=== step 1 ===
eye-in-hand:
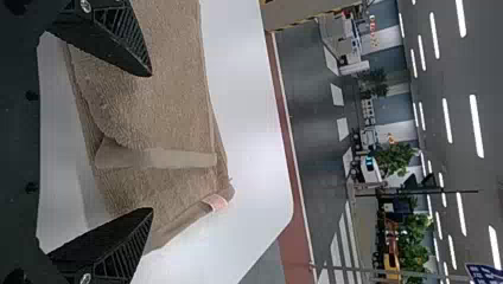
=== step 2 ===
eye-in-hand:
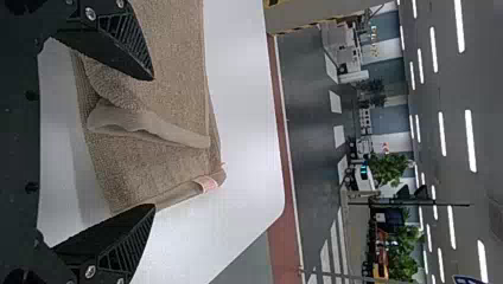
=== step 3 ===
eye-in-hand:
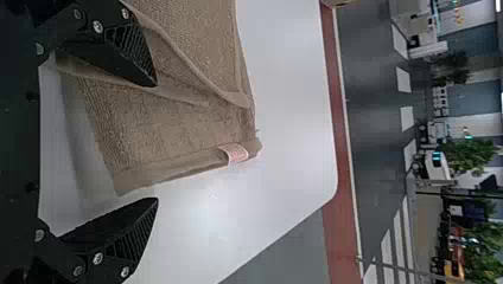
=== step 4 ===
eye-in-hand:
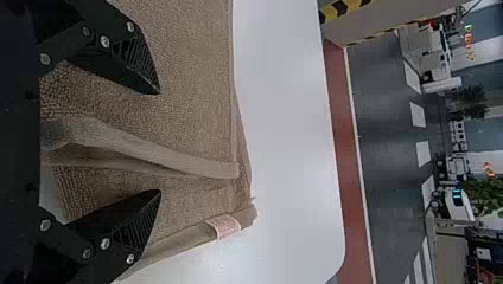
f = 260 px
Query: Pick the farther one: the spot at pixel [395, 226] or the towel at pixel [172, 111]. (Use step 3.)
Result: the spot at pixel [395, 226]
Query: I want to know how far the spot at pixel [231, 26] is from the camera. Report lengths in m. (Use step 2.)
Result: 0.47 m
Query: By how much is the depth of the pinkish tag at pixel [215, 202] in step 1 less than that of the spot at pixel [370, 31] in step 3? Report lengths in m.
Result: 4.02 m
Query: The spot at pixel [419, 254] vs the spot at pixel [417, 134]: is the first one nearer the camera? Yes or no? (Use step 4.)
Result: yes
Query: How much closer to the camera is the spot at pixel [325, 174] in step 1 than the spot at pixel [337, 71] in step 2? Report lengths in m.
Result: 4.10 m
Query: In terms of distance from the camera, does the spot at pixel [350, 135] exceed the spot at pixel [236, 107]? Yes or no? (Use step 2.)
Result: yes
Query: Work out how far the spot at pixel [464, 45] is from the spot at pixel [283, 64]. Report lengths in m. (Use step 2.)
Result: 4.07 m
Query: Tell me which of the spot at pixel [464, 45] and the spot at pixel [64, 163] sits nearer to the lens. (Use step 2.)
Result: the spot at pixel [64, 163]
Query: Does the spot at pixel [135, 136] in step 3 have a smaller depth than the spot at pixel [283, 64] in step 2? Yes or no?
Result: yes
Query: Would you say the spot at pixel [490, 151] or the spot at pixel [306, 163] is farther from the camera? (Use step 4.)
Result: the spot at pixel [490, 151]
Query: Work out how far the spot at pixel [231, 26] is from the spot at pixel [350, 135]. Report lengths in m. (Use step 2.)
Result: 9.90 m
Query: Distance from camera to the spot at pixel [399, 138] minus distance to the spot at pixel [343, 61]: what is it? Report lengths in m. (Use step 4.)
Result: 1.58 m
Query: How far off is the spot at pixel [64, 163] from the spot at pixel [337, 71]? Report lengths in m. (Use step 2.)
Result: 9.33 m
